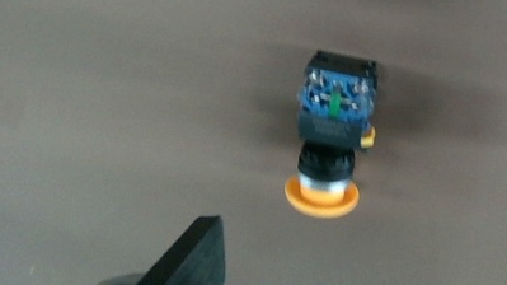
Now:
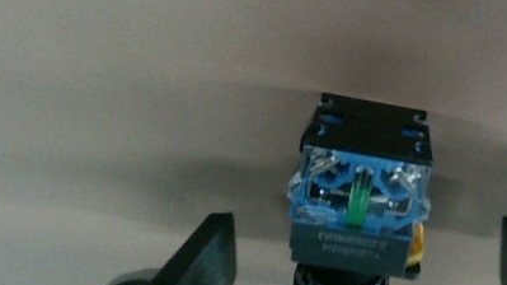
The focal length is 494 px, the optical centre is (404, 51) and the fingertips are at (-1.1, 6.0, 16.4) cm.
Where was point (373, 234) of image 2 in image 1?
[343, 121]
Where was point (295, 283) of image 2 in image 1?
[299, 159]
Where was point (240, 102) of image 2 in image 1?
[272, 55]
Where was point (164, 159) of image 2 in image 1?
[227, 91]
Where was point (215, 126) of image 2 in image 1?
[256, 69]
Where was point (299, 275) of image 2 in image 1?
[302, 153]
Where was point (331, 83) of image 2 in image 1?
[322, 43]
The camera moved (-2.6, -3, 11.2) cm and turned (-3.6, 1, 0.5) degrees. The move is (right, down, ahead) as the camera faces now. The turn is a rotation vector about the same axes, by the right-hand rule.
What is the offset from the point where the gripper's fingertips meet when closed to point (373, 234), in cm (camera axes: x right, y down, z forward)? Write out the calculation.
Match in image 1: (343, 121)
Lens distortion: small
Corrected for the turn = (343, 121) rotated by (3.6, -1, -0.5) degrees = (335, 90)
Shift in y = 90 - 234 = -144 px
Pixels from centre = 90 - 51 = 39 px
Depth = (focal length × move down - pixels from centre × move ahead) / shift = (494 × (-3) - 39 × 11.2) / (-144) = (-1482 - 436.8) / (-144) = -1918.8 / (-144) = 13.3 cm
Right of the camera = (x - centre x) × depth / focal length = (373 - 404) × 13.3 / 494 = -0.8 cm
Down from the camera = (y - centre y) × depth / focal length = (234 - 51) × 13.3 / 494 = 4.9 cm
Offset = (right, down, depth) - fingertips = (-0.8, 4.9, 13.3) - (-1.1, 6.0, 16.4) = (0.3, -1.1, -3.1) cm
Is that point where the fingertips would close? maybe
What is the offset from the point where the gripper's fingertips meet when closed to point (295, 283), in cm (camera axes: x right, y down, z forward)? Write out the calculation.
Match in image 1: (299, 159)
Lens distortion: small
Corrected for the turn = (299, 159) rotated by (3.6, -1, -0.5) degrees = (292, 128)
Shift in y = 128 - 283 = -155 px
Pixels from centre = 128 - 51 = 77 px
Depth = (focal length × move down - pixels from centre × move ahead) / shift = (494 × (-3) - 77 × 11.2) / (-155) = (-1482 - 862.4) / (-155) = -2344.4 / (-155) = 15.1 cm
Right of the camera = (x - centre x) × depth / focal length = (295 - 404) × 15.1 / 494 = -3.3 cm
Down from the camera = (y - centre y) × depth / focal length = (283 - 51) × 15.1 / 494 = 7.1 cm
Offset = (right, down, depth) - fingertips = (-3.3, 7.1, 15.1) - (-1.1, 6.0, 16.4) = (-2.2, 1.1, -1.3) cm
Is that point where the fingertips would close? maybe
